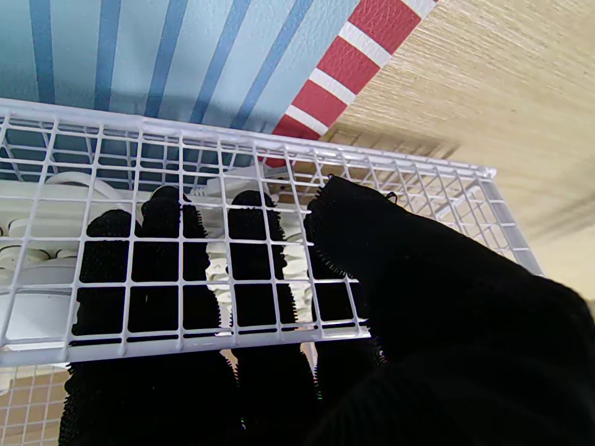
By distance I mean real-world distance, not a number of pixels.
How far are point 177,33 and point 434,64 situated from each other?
0.311 ft

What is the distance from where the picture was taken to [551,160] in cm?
21.2

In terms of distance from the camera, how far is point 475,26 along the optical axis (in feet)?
0.394

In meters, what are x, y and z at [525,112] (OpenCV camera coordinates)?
(0.112, -0.054, 0.166)

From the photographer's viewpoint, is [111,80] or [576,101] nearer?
[111,80]

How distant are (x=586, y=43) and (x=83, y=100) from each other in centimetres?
19.5

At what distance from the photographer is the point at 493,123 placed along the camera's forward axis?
6.71 inches

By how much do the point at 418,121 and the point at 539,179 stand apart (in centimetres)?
13.5

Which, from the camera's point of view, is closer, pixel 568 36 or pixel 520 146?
pixel 568 36

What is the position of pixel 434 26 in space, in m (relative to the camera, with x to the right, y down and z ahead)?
(0.048, -0.068, 0.118)

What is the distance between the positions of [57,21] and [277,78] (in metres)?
0.070

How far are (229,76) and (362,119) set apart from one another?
63 millimetres

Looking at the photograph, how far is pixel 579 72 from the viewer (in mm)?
147

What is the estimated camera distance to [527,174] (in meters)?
0.223

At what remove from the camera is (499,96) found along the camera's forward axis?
0.504 feet

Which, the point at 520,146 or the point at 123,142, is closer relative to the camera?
the point at 123,142

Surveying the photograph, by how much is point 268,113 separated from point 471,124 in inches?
4.04

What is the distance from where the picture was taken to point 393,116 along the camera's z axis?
154 mm

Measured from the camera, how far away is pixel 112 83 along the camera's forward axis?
11.9 cm

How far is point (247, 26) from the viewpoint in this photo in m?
0.108

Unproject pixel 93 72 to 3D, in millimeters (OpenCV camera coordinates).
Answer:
(-69, -51, 114)
